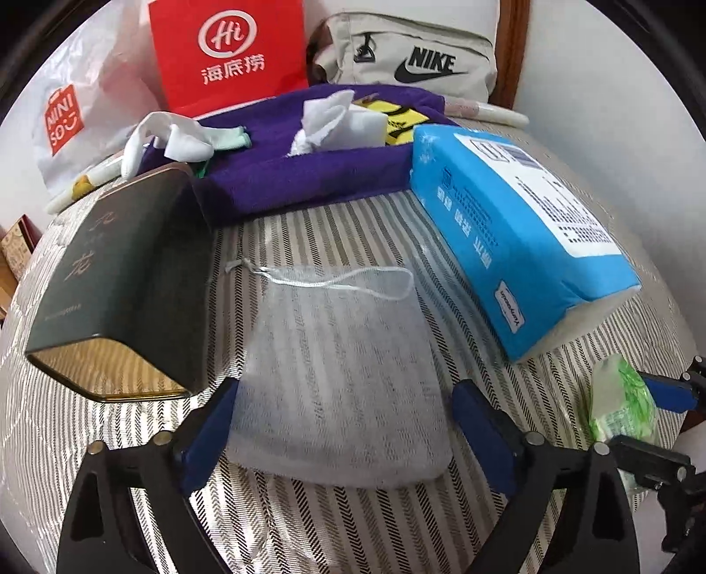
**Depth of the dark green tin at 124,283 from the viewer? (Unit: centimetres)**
The depth is 7.1 centimetres.

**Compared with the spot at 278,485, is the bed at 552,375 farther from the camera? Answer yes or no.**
Yes

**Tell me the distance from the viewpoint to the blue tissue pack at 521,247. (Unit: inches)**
It's roughly 3.6 inches from the lens.

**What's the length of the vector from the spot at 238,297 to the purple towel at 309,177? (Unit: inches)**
About 3.5 inches.

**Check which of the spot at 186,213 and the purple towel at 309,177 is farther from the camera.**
The purple towel at 309,177, I'd say.

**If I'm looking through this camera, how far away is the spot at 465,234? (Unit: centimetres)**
The depth is 13.5 centimetres.

